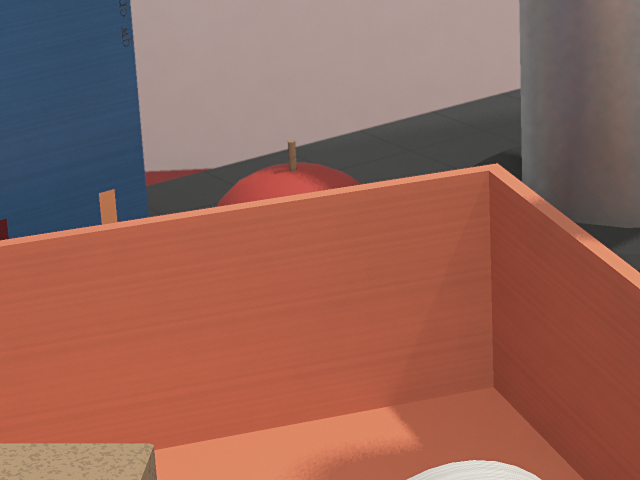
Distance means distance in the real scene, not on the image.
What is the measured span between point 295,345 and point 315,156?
265 millimetres

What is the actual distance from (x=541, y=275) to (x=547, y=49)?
0.112 metres

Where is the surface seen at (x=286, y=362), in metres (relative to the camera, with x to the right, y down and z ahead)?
(-0.010, 0.037, 0.623)

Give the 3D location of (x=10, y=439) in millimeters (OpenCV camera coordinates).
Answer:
(-90, 58, 604)

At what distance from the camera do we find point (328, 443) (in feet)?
2.026

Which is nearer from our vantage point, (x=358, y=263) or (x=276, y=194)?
(x=358, y=263)

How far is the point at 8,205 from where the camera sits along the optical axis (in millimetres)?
606

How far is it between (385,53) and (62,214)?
9.427 feet

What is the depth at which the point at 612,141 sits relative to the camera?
67.5 cm

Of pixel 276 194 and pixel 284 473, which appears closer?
pixel 284 473

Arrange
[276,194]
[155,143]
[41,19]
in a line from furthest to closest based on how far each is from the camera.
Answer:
[155,143] → [276,194] → [41,19]

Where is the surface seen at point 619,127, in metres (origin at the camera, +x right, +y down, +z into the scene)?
(0.097, -0.037, 0.672)

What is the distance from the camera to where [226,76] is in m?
3.485

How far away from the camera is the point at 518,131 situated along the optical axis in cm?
89.6

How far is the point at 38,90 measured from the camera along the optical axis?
0.602m

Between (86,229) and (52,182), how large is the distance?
2.7cm

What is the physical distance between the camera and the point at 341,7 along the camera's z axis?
3.441 m

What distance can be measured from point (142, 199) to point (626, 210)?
6.41 inches

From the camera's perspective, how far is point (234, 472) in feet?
1.979

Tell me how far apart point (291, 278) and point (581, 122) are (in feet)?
0.405

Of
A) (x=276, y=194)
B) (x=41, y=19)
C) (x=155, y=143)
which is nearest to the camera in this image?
(x=41, y=19)

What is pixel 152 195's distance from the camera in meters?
0.842
